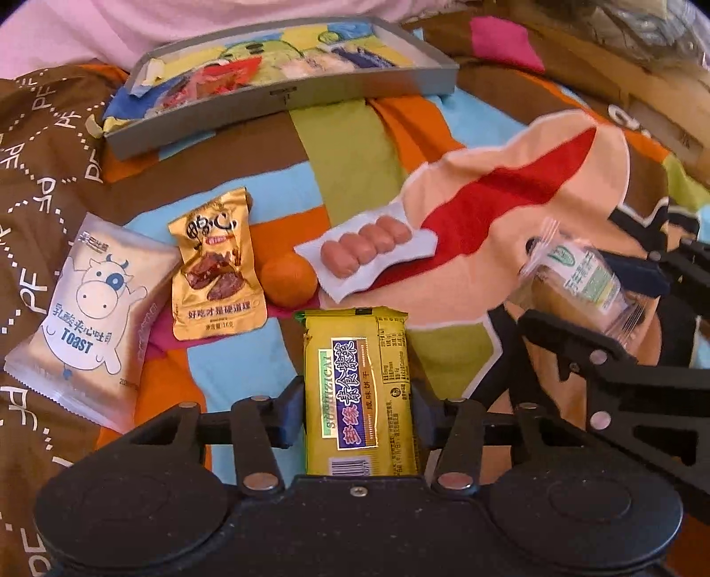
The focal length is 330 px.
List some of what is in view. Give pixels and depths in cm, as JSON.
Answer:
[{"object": "orange ball", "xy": [286, 280], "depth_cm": 19.9}, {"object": "gold snack pouch", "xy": [216, 266], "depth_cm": 19.7}, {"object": "yellow biscuit pack", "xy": [358, 390], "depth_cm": 14.2}, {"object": "toast packet", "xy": [88, 314], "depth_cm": 15.3}, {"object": "sausage pack", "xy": [368, 246], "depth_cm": 21.5}]

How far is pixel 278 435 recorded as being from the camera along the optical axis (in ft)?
0.324

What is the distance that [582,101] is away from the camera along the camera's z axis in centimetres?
28.2

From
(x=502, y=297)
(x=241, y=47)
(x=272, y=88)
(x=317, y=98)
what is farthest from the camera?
(x=241, y=47)

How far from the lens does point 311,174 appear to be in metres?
0.246

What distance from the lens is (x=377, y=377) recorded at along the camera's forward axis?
146 mm

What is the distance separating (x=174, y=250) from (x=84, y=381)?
105 mm

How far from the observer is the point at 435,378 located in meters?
0.175

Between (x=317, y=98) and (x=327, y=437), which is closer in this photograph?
(x=327, y=437)

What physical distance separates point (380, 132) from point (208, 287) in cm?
19.5

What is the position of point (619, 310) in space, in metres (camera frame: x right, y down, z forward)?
(0.119, 0.002, 0.118)

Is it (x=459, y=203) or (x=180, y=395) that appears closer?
(x=180, y=395)

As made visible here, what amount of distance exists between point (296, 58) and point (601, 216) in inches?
14.87

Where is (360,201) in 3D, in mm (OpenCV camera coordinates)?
(2, -82, 251)

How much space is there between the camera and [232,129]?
0.841ft

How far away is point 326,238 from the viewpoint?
23.5 centimetres

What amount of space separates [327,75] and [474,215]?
17.4 centimetres

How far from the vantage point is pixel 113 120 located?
0.210 m
